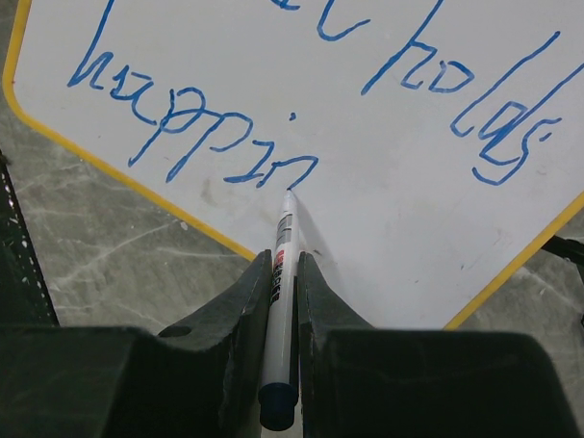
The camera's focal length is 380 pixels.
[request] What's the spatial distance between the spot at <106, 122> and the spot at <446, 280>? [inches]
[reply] 7.9in.
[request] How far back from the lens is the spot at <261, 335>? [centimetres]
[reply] 10.2cm.
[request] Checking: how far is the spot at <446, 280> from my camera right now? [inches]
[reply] 8.0in.
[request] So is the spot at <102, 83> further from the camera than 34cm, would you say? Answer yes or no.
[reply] No.
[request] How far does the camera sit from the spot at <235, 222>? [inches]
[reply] 8.2in.
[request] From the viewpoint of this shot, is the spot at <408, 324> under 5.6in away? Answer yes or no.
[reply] No.
